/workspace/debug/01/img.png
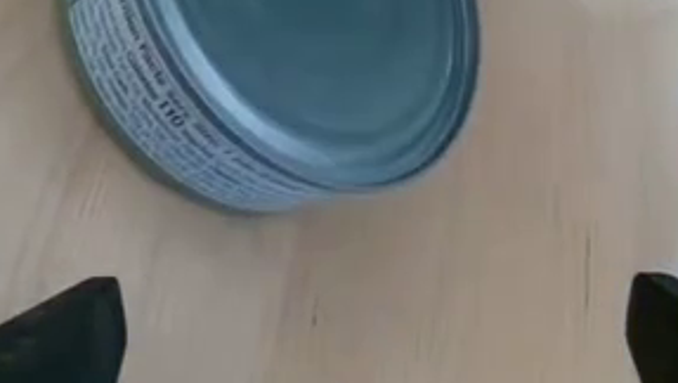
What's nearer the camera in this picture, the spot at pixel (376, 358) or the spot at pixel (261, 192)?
the spot at pixel (261, 192)
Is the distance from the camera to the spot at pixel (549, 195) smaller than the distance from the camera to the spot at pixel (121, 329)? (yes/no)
no
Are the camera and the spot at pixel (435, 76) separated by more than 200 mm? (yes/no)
no
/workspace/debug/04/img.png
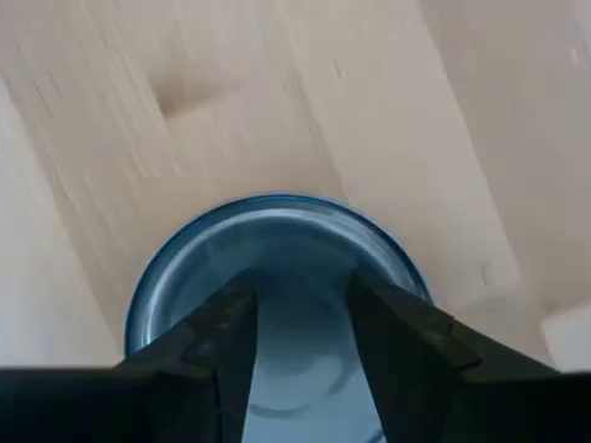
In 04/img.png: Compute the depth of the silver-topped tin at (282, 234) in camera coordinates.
roughly 110 mm
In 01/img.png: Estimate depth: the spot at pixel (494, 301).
roughly 211 mm
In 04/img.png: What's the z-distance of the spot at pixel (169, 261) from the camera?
roughly 108 mm
